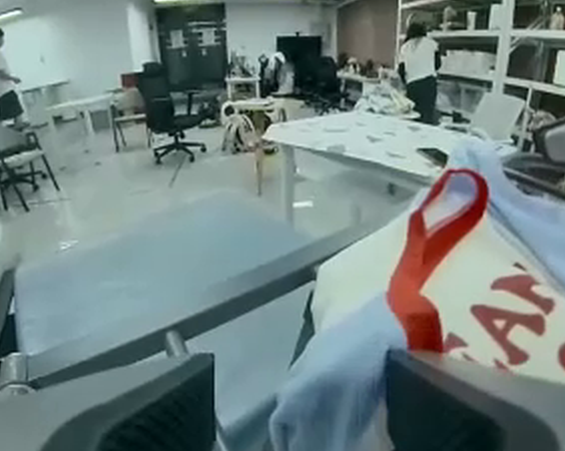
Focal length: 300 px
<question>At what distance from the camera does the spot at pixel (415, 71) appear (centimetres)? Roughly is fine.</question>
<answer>272 cm</answer>
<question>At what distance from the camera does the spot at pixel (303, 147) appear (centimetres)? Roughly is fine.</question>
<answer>101 cm</answer>
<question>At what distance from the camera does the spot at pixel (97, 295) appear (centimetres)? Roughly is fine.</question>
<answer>56 cm</answer>
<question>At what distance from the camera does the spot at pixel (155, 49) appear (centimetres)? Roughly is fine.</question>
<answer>497 cm</answer>
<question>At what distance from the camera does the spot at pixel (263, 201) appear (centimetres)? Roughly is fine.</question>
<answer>243 cm</answer>
